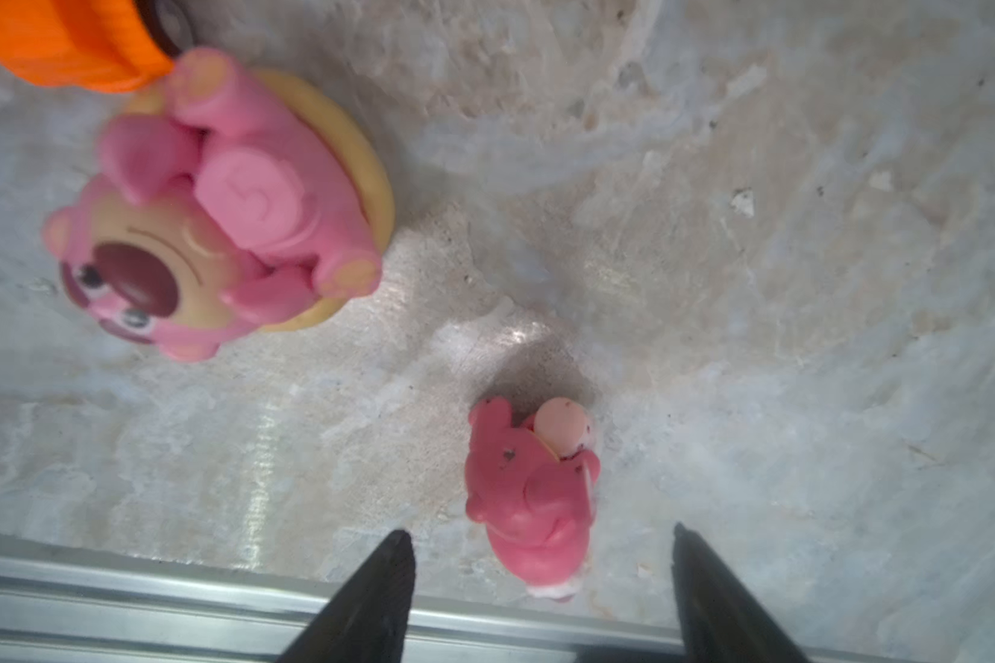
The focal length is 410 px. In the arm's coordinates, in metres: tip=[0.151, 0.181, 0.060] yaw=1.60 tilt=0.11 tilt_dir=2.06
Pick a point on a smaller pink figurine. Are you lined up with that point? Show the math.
Smaller pink figurine: at (533, 480)
Where the gripper would land: (534, 508)
Error right in the picture ≈ 0.000 m
Error up in the picture ≈ 0.005 m
Picture right, in the arm's axes = (cos(yaw), sin(yaw)) = (cos(1.60), sin(1.60)) = (-0.029, 1.000)
Picture up, in the arm's axes = (-sin(yaw), cos(yaw)) = (-1.000, -0.029)
Move = error right × picture right + error up × picture up = 0.000 × (-0.029, 1.000) + 0.005 × (-1.000, -0.029) = (-0.005, 0.000) m
Target = tip + move = (0.151, 0.181) + (-0.005, 0.000) = (0.146, 0.181) m
Length of the move = √((-0.005)² + 0.000²) = 0.005 m
Lined up (within 0.02 m)? 0.005 < 0.02, so yes
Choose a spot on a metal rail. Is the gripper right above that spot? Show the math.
Metal rail: at (182, 586)
Where the gripper would land: (534, 508)
Error right in the picture ≈ -0.133 m
Error up in the picture ≈ -0.066 m
Picture right, in the arm's axes = (cos(yaw), sin(yaw)) = (cos(1.60), sin(1.60)) = (-0.029, 1.000)
Picture up, in the arm's axes = (-sin(yaw), cos(yaw)) = (-1.000, -0.029)
Move = error right × picture right + error up × picture up = -0.133 × (-0.029, 1.000) + (-0.066) × (-1.000, -0.029) = (0.070, -0.131) m
Target = tip + move = (0.151, 0.181) + (0.070, -0.131) = (0.221, 0.050) m
Length of the move = √(0.070² + (-0.131)²) = 0.149 m
Lined up (within 0.02 m)? 0.149 ≥ 0.02, so no
